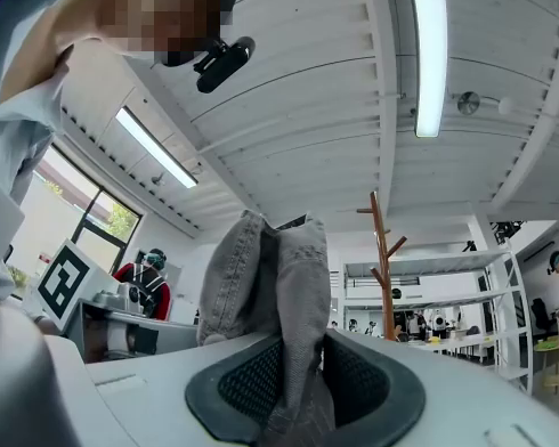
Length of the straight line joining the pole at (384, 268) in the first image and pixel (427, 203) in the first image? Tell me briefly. I'd say 2.42 metres.
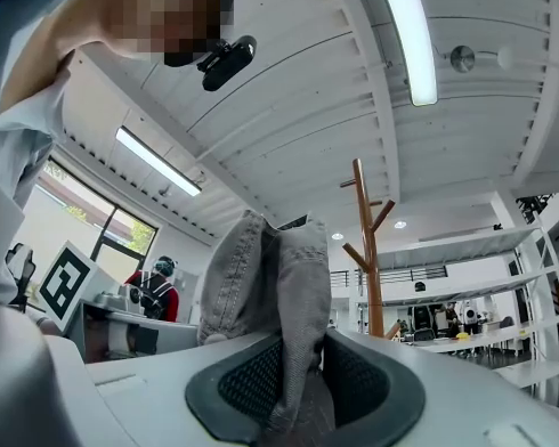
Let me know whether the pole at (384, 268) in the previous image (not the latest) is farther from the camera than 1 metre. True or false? false
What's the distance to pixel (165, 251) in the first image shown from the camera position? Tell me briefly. Close to 3.24 metres.
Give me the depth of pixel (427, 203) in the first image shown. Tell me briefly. Its depth is about 2.02 metres.
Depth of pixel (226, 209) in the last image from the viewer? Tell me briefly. Pixel (226, 209) in the last image sits about 3.11 metres away.
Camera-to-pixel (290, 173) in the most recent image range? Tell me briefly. 2.21 metres or so.
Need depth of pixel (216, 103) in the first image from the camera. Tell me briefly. The camera is 1.58 metres from pixel (216, 103) in the first image.
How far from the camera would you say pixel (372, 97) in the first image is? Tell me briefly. Roughly 1.20 metres.
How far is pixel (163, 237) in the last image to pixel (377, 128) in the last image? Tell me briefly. Approximately 4.03 metres.
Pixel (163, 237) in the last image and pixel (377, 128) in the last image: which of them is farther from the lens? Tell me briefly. Pixel (163, 237) in the last image.
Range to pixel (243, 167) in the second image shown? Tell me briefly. It's about 2.23 metres away.
